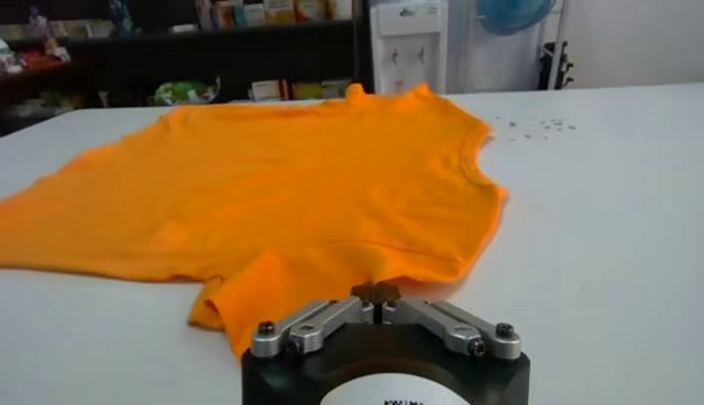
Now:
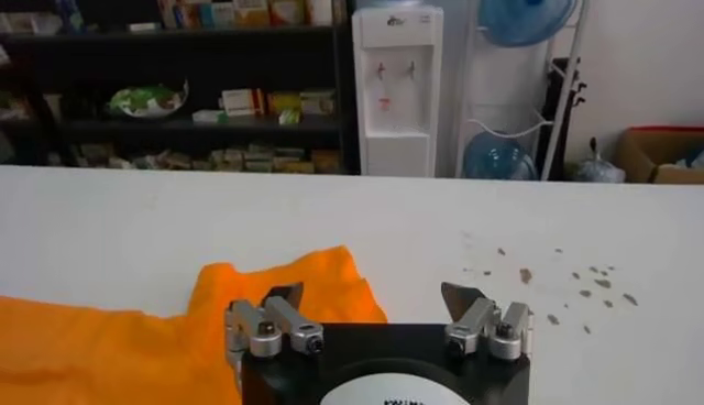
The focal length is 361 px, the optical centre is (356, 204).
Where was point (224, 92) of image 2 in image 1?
[254, 84]
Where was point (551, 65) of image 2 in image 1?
[543, 50]
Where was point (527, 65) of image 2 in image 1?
[521, 52]
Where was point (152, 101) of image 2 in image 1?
[192, 92]
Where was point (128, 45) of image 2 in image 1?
[168, 45]
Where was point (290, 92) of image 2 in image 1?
[313, 82]
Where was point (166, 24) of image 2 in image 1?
[202, 25]
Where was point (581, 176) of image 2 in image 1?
hidden
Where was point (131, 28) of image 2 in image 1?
[173, 29]
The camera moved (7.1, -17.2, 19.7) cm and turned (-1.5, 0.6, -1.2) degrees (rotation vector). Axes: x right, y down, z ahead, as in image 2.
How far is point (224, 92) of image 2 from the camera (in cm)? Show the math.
In image 1: (254, 84)
Lens distortion: small
Without the rotation = (254, 84) rotated by (1.5, -0.6, 1.2) degrees = (252, 71)
Shift in x = 252 - 224 = 28 px
Pixels from centre = 252 - 356 = -104 px
Depth = (focal length · move right - pixels from centre · move ahead) / shift = (361 · 7.1 - (-104) · 19.7) / 28 = (2563.1 - (-2048.8)) / 28 = 4611.9 / 28 = 164.7 cm
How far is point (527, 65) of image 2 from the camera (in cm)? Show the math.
In image 1: (521, 52)
Lens distortion: small
Without the rotation = (521, 52) rotated by (1.5, -0.6, 1.2) degrees = (522, 45)
Shift in y = 45 - 65 = -20 px
Pixels from centre = 45 - 204 = -159 px
Depth = (focal length · move down - pixels from centre · move ahead) / shift = (361 · (-17.2) - (-159) · 19.7) / (-20) = (-6209.2 - (-3132.3)) / (-20) = -3076.9 / (-20) = 153.8 cm
